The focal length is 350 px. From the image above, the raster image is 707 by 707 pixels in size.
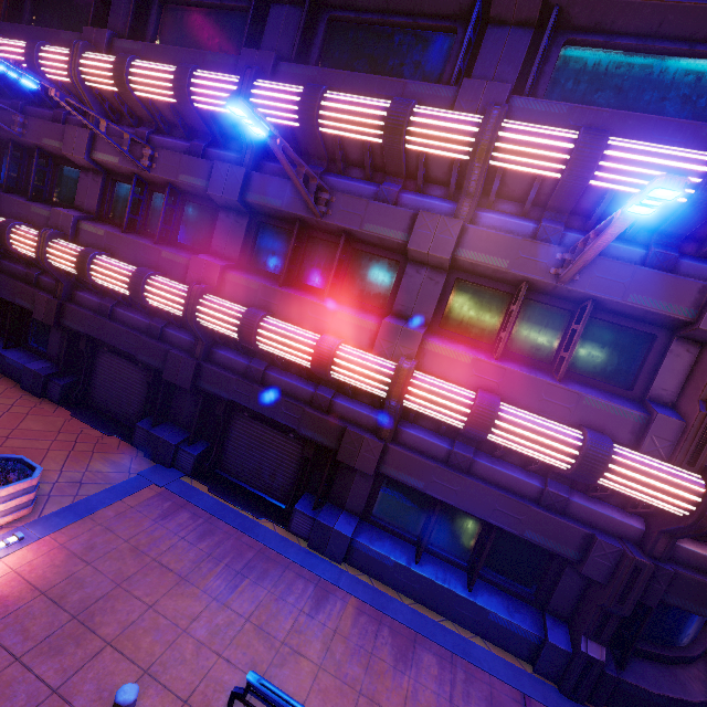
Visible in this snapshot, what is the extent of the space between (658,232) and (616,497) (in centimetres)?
489

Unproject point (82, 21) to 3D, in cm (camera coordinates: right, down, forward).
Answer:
(-787, -963, 1026)

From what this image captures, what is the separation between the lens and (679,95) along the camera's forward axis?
6.29 metres

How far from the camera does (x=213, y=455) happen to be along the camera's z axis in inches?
368

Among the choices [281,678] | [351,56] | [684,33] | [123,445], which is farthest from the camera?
[123,445]

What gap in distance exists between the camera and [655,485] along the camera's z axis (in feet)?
18.6

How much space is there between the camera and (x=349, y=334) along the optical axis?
764 cm

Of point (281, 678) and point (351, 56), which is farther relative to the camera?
point (351, 56)

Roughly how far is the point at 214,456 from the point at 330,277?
223 inches

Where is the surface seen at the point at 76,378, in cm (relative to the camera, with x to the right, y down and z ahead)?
(-843, 76, 1077)

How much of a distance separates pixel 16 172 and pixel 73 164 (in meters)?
2.84

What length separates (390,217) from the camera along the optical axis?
723cm

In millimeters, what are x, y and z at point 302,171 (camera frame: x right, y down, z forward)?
(-930, -3291, 6402)

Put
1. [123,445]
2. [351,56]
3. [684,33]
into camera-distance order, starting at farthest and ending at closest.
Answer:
[123,445], [351,56], [684,33]

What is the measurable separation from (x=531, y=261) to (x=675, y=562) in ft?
19.7

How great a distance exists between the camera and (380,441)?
7.52 meters

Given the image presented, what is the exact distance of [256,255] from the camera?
29.5ft

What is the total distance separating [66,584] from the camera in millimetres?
5637

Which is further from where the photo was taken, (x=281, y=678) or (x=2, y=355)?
(x=2, y=355)

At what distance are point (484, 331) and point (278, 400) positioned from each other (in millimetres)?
4830

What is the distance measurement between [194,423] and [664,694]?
1106cm

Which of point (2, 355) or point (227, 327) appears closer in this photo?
point (227, 327)

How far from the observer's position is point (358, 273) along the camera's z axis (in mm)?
8234
